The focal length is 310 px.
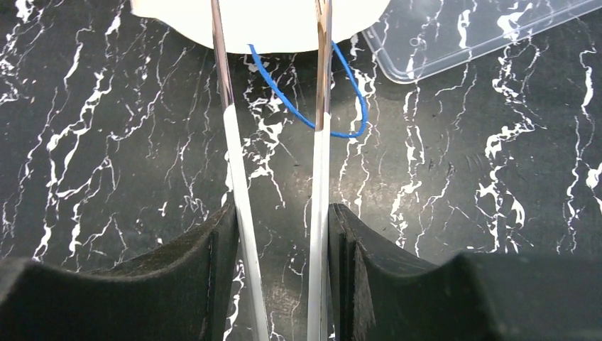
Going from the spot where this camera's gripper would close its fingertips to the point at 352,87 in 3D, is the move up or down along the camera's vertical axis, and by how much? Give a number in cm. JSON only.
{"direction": "up", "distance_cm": 11.6}

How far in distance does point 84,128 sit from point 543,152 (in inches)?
20.58

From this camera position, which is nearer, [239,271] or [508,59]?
[239,271]

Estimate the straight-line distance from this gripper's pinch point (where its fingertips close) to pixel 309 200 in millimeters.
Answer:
187

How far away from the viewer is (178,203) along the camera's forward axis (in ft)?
1.117

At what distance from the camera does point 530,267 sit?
3.4cm

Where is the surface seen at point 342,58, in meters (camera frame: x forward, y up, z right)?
(0.359, 0.134, 0.048)

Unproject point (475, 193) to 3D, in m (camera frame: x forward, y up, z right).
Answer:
(0.328, -0.021, 0.187)

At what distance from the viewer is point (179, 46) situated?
375mm

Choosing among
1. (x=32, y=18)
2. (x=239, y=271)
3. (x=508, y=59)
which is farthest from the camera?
(x=32, y=18)

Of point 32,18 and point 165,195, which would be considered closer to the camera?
point 165,195

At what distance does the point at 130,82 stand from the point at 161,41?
64mm

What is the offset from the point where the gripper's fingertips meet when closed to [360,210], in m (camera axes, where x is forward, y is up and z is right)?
(0.181, -0.022, 0.071)

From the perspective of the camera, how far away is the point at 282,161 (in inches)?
13.54

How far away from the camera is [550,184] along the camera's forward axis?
0.326 metres

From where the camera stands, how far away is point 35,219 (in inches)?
13.55

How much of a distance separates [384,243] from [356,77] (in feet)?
0.981

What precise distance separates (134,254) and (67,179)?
121 mm

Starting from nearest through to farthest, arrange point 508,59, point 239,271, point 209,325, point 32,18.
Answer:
point 209,325 → point 239,271 → point 508,59 → point 32,18

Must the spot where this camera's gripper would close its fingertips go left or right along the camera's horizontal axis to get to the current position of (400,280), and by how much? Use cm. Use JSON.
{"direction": "right", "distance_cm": 2.5}

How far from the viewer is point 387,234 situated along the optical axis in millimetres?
325

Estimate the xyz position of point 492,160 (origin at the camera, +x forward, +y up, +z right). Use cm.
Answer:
(33.4, 1.5, 20.9)

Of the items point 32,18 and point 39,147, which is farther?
point 32,18

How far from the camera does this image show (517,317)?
0.101 feet

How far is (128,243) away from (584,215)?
488 millimetres

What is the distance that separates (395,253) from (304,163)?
10.27 inches

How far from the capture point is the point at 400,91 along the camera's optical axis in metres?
0.352
